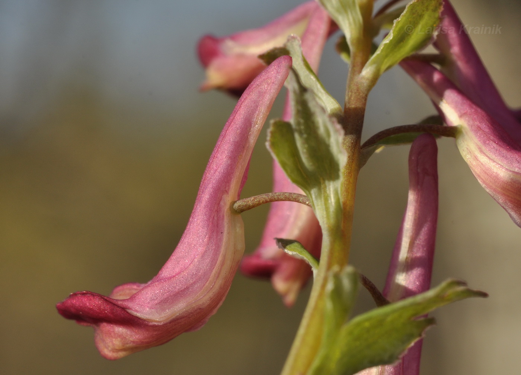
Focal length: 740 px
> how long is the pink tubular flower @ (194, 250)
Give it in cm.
2.4 cm
